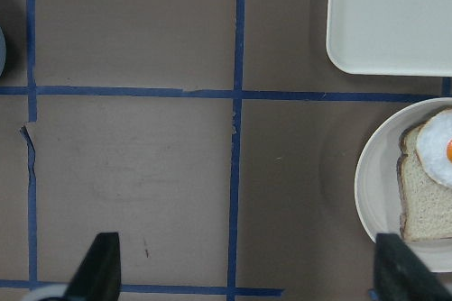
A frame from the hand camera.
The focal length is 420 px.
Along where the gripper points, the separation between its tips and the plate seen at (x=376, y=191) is 31.8cm.
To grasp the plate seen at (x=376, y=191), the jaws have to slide right.
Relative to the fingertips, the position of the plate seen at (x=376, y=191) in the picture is higher.
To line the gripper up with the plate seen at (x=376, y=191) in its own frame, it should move 17.6cm right and 9.2cm down.
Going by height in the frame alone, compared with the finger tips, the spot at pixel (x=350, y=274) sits lower.
